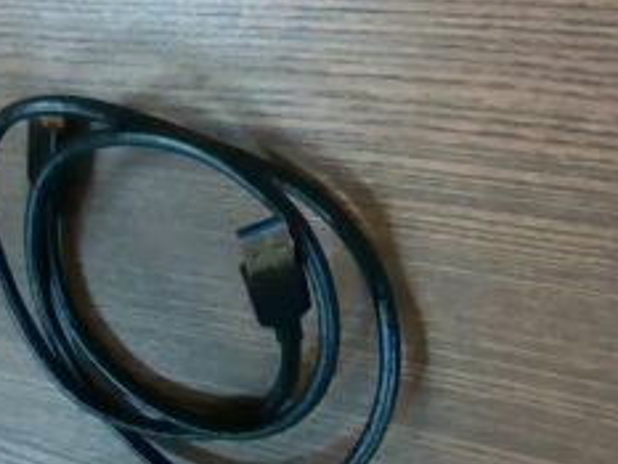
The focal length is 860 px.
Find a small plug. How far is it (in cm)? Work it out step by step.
Pixel: (274, 277)
Edges: (255, 223), (292, 333)
Size in the image = √((292 − 255)² + (333 − 223)²) = 116 px
True size ≈ 3.1 cm
Depth = focal length × true size / size in the image = 860 × 3.1 / 116 = 23.0 cm
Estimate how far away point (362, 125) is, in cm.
22.0
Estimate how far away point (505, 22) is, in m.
0.199
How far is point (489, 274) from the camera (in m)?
0.217
